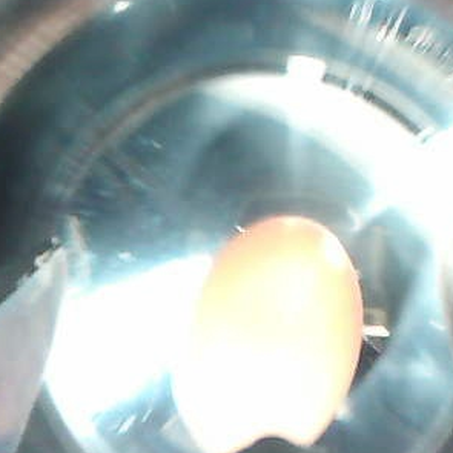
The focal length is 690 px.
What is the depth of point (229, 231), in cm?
22.3
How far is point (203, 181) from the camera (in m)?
0.226
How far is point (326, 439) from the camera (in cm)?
21.3
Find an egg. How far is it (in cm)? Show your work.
Pixel: (267, 361)
Endpoints: (193, 314), (353, 373)
Size in the image = √((353 - 193)² + (373 - 314)²) = 171 px
Actual size ≈ 4.9 cm
Distance from the camera = focal length × actual size / size in the image = 690 × 4.9 / 171 = 19.8 cm
